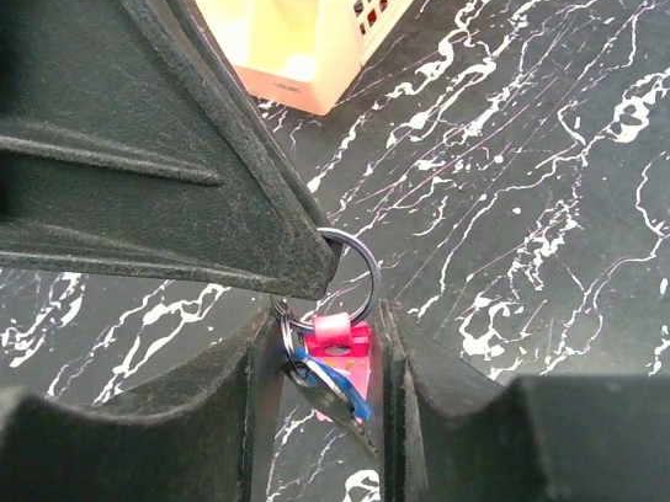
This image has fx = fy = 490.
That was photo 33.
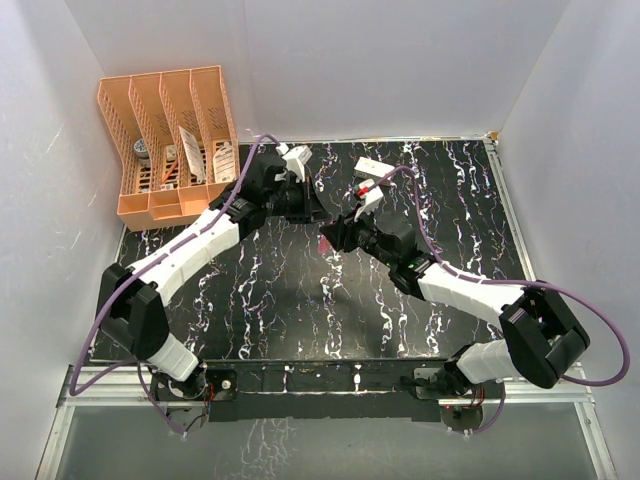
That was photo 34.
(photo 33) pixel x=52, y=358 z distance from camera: 411 mm
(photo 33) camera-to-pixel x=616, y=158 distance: 334 mm
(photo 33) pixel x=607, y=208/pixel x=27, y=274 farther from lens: Pixel x=27, y=274
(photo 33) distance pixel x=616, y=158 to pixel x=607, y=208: 43 mm
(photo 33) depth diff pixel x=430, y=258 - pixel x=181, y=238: 235 mm
